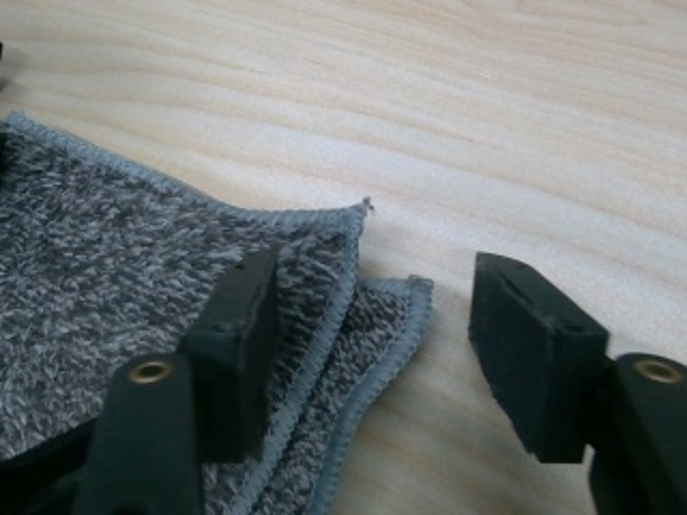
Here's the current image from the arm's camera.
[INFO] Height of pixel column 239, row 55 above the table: 0 cm.
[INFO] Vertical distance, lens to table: 11 cm.
